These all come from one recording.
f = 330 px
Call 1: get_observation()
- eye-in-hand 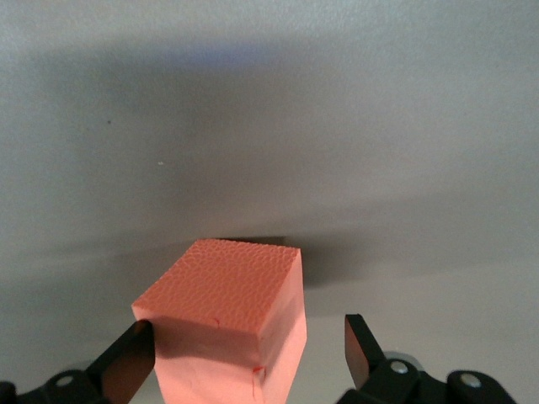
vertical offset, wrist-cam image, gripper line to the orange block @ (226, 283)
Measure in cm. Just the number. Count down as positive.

-2.4

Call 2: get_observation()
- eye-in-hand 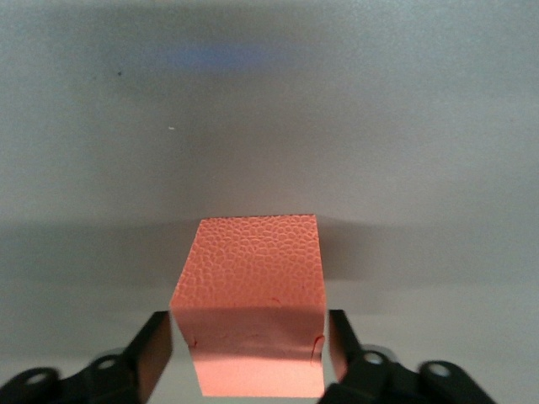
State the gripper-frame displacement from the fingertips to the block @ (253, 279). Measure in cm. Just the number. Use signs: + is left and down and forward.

(-0.3, -3.3, -2.9)

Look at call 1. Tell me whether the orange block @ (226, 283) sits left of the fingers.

Yep

